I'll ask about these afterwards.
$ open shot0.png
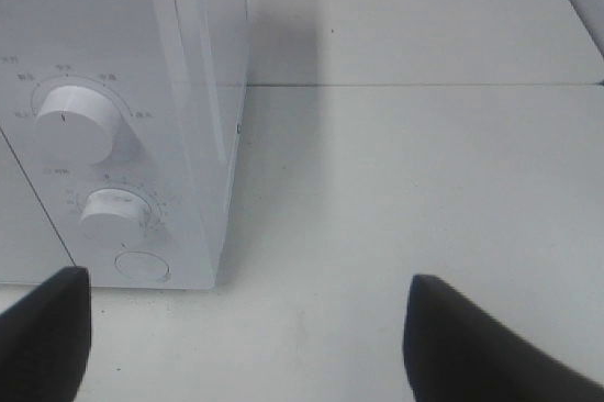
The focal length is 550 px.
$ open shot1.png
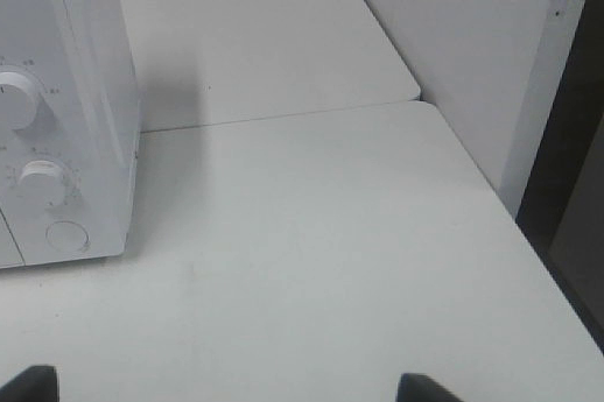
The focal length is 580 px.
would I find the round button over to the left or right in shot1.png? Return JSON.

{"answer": "left"}

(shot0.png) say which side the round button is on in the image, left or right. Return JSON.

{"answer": "left"}

